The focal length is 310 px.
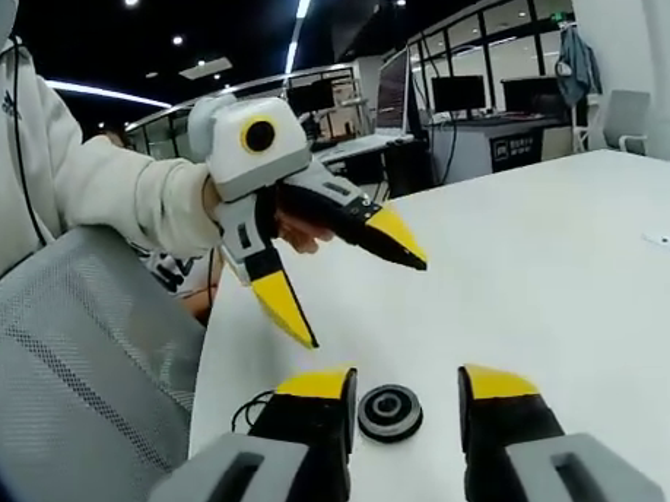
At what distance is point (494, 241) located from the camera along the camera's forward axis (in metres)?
0.381

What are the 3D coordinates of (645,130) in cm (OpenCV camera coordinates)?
(198.6, -76.0, 111.8)

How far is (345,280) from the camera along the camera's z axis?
0.391 m

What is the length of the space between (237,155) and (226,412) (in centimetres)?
20.7

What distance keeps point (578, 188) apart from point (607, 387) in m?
0.496

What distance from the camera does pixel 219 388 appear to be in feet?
0.852

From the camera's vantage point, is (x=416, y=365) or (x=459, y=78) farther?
(x=459, y=78)

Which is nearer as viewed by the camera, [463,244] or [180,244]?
[180,244]

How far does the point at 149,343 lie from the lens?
293mm

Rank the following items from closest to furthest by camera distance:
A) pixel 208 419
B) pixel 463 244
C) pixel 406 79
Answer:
pixel 208 419
pixel 463 244
pixel 406 79

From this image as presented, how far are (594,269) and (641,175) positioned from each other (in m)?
0.495

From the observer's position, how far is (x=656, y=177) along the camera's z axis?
410mm

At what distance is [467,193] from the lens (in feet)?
1.912

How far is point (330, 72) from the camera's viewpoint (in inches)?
186.08

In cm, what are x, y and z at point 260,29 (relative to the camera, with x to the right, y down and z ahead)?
(-126.6, -312.9, 359.2)

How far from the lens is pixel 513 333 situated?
228 mm

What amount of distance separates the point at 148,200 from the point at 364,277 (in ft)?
0.897

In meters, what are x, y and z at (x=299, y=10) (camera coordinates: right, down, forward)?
(-0.578, -2.803, 2.869)

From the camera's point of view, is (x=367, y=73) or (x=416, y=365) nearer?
(x=416, y=365)

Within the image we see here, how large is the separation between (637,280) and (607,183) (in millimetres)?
400

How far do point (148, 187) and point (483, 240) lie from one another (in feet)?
1.408

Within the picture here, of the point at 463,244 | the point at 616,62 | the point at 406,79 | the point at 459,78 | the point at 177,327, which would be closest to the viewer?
the point at 177,327

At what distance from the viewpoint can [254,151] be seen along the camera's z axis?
0.207 metres
